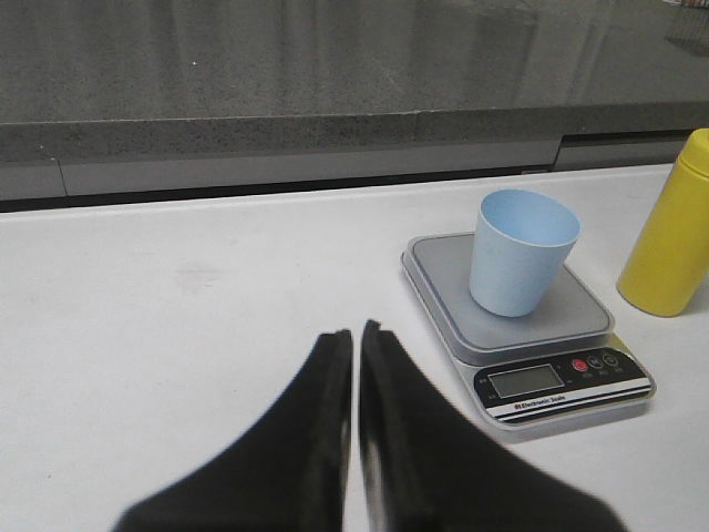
how far between the point at [546, 347] and the point at [194, 406]
I need it in centimeters.
The distance is about 26.8 cm.
Can you tell how far the point at [373, 274] is from the camera (centimeters)?
52.7 cm or so.
Estimate the distance between the camera and the point at [538, 426]. I need it in centimeters.
40.2 cm or so.
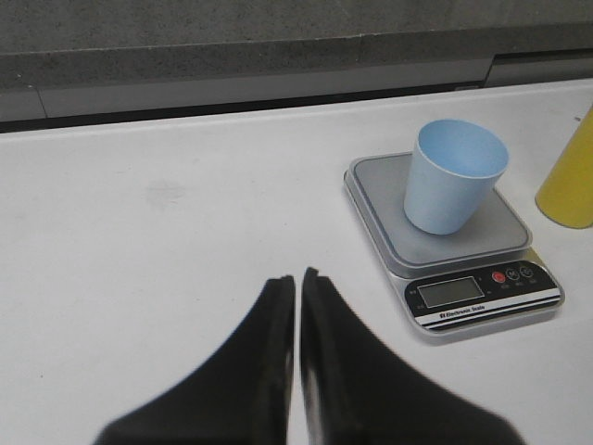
how far between the point at [512, 413] and the point at [300, 63]
I need it in centimeters.
The distance is about 42.0 cm.
Can you tell how far the point at [512, 413] is from the camera (centimeters)?
34.4 cm or so.
Estimate the distance between the camera and the point at [413, 72]. I need it in centimeters.
63.6 cm or so.
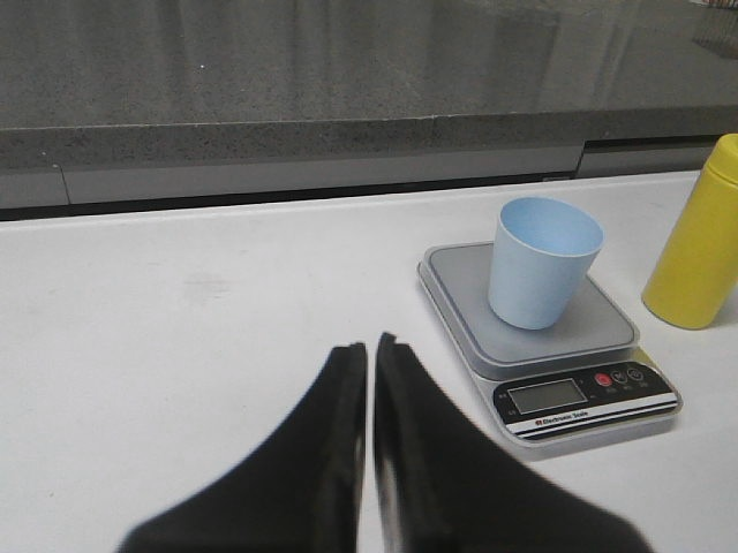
how far between the point at [178, 340] and the point at [680, 312]
I need it in centimeters.
The distance is about 42.9 cm.
Can you tell how far the point at [680, 312] is from the camera (centimeters)?
50.2 cm or so.
Estimate the distance between the camera and the point at [178, 340]. I need it in centimeters.
45.0 cm or so.
